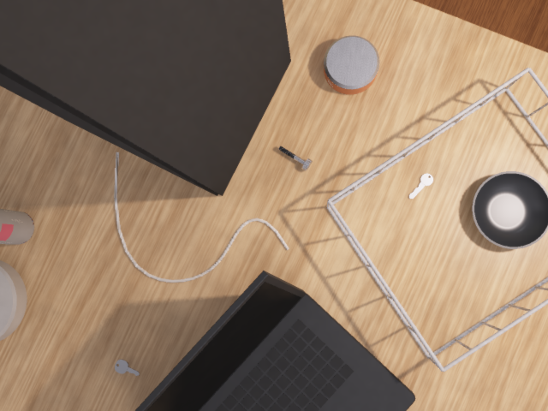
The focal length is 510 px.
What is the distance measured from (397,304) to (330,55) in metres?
0.383

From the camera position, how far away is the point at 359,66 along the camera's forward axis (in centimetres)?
76.7

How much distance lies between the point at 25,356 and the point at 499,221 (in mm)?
764

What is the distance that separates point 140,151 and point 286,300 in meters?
0.335

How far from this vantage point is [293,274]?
0.781 metres

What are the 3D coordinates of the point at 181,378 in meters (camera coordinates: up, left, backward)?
(-0.203, 0.108, -0.597)

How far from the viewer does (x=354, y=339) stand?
754mm

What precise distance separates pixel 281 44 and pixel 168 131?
303 millimetres

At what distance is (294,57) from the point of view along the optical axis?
814mm

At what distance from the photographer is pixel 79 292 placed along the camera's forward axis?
2.652 ft

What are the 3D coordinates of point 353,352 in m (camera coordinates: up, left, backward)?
(-0.218, -0.118, -0.751)

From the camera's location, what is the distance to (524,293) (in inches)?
29.29

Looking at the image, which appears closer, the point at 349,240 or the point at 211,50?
the point at 211,50

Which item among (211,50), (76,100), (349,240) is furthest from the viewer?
(349,240)

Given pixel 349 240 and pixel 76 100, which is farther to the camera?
pixel 349 240

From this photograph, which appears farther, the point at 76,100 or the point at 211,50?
the point at 211,50

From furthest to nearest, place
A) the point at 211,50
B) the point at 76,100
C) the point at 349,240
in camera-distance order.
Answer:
the point at 349,240 → the point at 211,50 → the point at 76,100

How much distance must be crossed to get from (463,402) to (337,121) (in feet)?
1.520

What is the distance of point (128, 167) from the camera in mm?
821

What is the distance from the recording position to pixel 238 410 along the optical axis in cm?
75.7

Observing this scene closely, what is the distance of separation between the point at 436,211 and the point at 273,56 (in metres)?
0.336

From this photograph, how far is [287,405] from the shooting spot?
29.58 inches

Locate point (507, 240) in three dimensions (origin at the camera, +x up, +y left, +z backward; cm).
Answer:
(-5.1, -34.6, -74.6)
